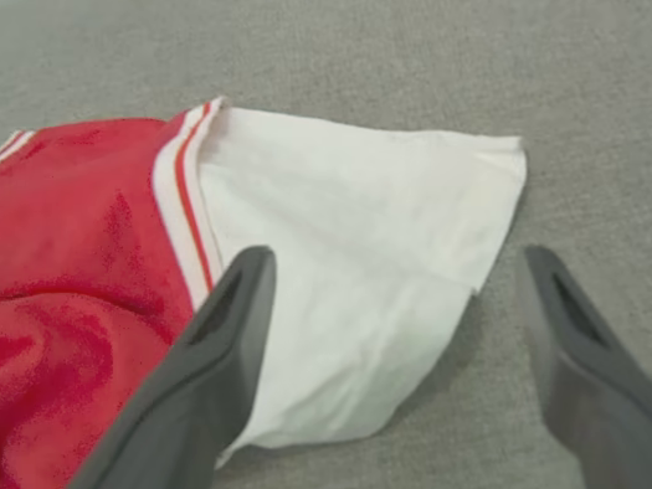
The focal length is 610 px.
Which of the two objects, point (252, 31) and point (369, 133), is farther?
point (252, 31)

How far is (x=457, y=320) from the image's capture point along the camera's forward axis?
0.169 metres

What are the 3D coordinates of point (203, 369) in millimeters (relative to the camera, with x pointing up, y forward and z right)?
(-16, 83, -16)

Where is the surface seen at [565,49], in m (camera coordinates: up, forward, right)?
(0.080, 0.236, 0.097)

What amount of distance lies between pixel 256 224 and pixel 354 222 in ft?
0.108

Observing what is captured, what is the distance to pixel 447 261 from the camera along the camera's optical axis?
0.634 feet

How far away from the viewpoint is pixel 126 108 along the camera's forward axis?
0.287 meters

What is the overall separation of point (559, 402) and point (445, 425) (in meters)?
0.093

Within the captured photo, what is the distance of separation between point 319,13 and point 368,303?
7.04 inches

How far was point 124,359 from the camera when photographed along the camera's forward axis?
187 millimetres

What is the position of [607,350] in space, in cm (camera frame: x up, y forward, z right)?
(-1.5, 8.1, 3.9)

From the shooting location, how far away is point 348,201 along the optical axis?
210 mm

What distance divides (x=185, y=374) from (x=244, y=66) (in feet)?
0.738

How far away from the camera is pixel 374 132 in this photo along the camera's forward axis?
0.750 feet

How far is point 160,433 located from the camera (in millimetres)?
74

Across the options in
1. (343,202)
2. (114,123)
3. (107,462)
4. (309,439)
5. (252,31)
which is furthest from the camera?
(252,31)

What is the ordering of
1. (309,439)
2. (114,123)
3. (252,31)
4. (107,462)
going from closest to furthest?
(107,462), (309,439), (114,123), (252,31)

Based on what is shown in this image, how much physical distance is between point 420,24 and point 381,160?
0.087 metres

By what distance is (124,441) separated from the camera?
0.073 m

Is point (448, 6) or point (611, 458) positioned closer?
point (611, 458)

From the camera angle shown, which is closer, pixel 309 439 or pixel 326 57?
pixel 309 439

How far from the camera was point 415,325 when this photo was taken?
166mm

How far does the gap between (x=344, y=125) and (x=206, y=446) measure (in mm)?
170
